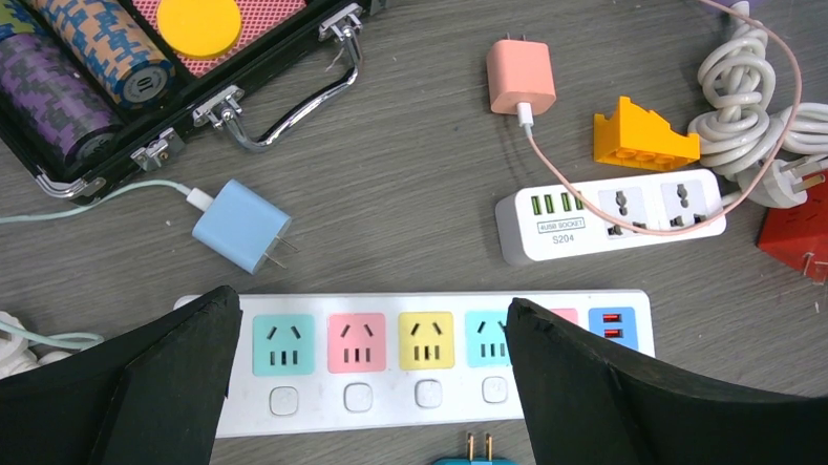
**Which side edge, right or left, could the light blue charger at pixel (240, 226) reach with the shorter sideways trip?**
Left

**If a divider were set up midway between the light blue charger at pixel (240, 226) and the pink charger at pixel (518, 76), which compartment would the pink charger at pixel (518, 76) end up in, from the camera's view: left or right?**
Right

**Would the test x > width / 2 evaluate to true for the yellow block at pixel (639, 136)?**
Yes

**Which way should the yellow block at pixel (639, 136) slide to get farther from the centre of the photo, left or right?**
Right

